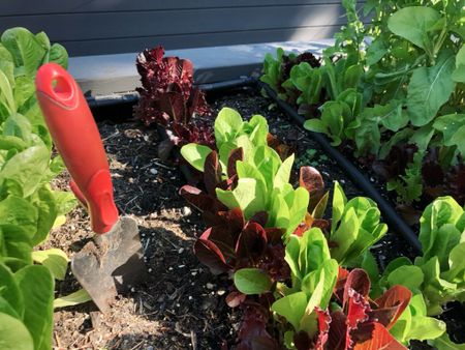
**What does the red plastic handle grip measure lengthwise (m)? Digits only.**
0.127

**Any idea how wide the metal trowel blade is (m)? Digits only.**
0.075

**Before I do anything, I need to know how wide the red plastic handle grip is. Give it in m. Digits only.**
0.032

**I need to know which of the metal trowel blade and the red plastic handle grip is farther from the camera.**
metal trowel blade

